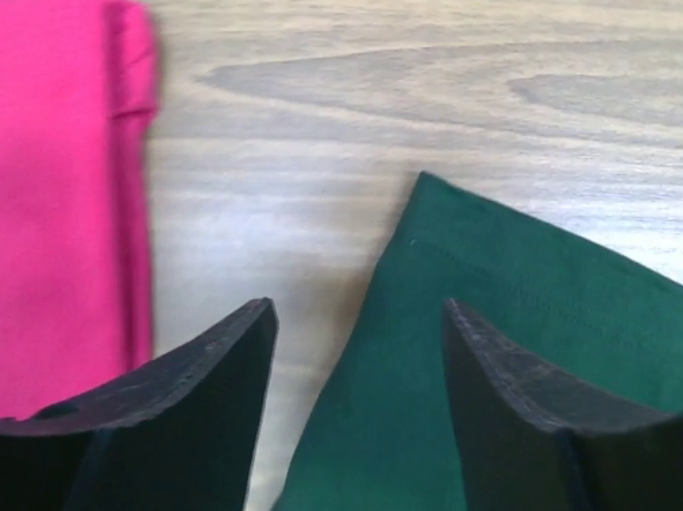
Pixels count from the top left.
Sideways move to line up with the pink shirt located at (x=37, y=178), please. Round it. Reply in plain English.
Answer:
The side offset from the fingertips to the pink shirt located at (x=37, y=178) works out to 4 inches to the left.
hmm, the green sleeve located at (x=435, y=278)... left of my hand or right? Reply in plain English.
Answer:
Relative to the gripper, the green sleeve located at (x=435, y=278) is on the right.
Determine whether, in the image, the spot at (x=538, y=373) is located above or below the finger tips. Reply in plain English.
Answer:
The spot at (x=538, y=373) appears below the finger tips in the image.
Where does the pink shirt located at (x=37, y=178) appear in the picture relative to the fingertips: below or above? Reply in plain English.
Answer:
The pink shirt located at (x=37, y=178) appears above the fingertips in the picture.
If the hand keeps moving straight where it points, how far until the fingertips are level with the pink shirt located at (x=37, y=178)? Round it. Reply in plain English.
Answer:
Counting only the direction the gripper points, the pink shirt located at (x=37, y=178) is ahead of the jaw tips by 2 inches.
